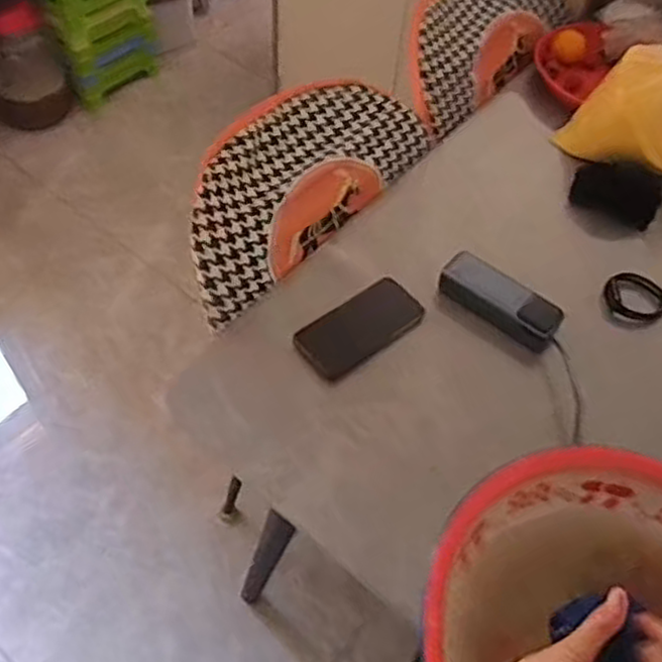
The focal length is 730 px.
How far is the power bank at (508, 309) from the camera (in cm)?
95.0
